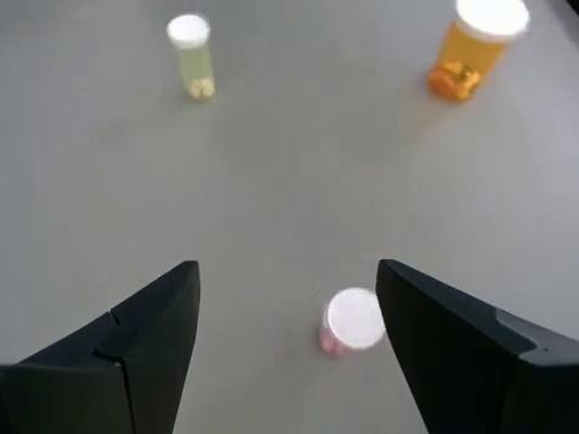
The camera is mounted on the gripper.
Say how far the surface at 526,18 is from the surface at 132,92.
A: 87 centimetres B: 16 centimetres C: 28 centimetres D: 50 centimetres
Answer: C
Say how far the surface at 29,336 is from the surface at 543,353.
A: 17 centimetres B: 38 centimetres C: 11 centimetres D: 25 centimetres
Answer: D
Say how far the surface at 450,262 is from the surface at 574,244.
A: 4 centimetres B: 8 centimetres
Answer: B
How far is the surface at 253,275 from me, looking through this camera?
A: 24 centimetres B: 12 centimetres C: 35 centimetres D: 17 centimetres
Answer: A
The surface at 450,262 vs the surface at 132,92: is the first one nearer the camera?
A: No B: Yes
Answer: B
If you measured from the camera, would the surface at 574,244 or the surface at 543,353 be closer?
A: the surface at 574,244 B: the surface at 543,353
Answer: B
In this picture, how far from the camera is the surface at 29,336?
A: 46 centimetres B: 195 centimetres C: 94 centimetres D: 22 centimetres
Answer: D
